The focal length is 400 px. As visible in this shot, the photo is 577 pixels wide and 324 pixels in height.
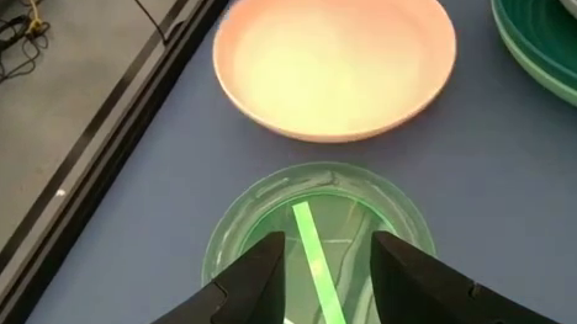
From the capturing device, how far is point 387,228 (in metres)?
0.277

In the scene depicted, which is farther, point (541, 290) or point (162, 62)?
point (162, 62)

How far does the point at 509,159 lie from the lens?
0.281 m

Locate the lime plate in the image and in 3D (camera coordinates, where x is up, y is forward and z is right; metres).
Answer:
(318,266), at (-0.073, 0.275, 0.021)

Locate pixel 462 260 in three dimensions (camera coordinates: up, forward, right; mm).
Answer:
(-64, 253, 113)

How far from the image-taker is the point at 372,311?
0.822 feet

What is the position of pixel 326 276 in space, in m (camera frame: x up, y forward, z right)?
(-0.079, 0.270, 0.026)

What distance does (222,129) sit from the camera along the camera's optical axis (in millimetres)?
363

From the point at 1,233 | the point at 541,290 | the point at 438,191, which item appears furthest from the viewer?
the point at 1,233

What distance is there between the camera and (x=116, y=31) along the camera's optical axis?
2.049m

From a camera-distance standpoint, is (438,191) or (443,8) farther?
(443,8)

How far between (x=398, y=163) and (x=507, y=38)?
4.55 inches

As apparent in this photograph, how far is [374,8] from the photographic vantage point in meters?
0.388

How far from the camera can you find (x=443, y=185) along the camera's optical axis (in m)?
0.283

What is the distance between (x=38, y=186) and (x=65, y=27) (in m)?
1.008

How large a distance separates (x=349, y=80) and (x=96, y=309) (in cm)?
27.6

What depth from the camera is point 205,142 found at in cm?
36.0

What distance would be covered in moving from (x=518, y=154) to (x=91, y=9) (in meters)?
2.427
